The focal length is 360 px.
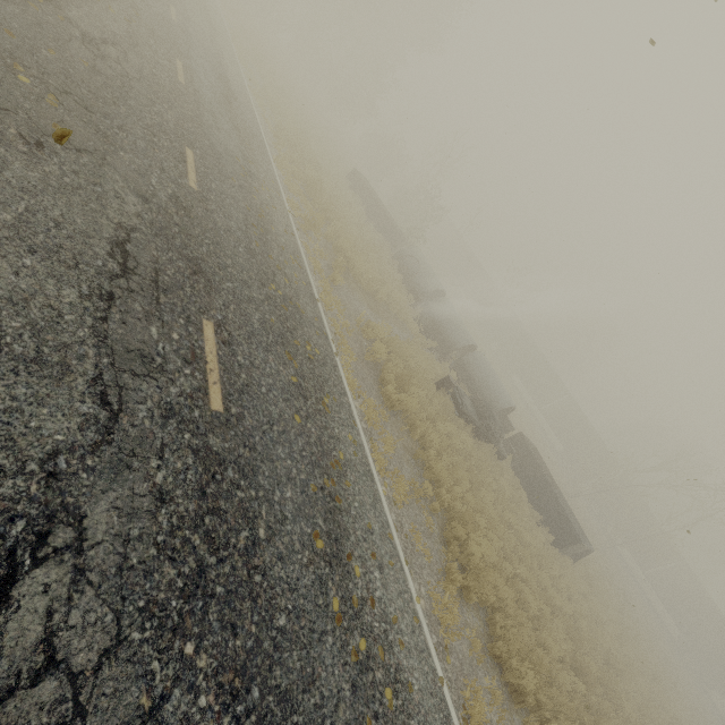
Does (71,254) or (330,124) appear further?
(330,124)

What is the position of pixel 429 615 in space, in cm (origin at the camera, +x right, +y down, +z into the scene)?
(118, 442, 633)

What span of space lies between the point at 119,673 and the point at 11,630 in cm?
76

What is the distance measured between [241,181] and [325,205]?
616cm

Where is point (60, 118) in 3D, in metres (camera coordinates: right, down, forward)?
(-4.30, -3.48, 5.17)

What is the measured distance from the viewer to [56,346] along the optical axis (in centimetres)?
342

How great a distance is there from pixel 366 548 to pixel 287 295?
530 centimetres

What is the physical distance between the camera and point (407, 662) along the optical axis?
4988 mm

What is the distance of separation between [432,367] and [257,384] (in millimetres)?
11878

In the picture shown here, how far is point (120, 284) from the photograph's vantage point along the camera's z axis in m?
4.40

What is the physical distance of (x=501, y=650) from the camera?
727 cm

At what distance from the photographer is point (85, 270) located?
4.12 meters

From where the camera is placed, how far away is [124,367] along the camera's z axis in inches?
151

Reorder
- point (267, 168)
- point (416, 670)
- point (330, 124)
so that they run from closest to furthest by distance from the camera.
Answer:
1. point (416, 670)
2. point (267, 168)
3. point (330, 124)

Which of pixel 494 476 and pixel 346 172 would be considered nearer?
pixel 494 476

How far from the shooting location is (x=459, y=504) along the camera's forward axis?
32.2 feet

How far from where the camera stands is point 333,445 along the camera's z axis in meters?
6.34

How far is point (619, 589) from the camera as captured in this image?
24.6 m

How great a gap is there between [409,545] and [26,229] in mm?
7412

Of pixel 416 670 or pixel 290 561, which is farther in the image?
pixel 416 670

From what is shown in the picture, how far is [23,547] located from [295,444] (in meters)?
3.22

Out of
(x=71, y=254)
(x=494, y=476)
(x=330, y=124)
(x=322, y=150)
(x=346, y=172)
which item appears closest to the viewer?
(x=71, y=254)
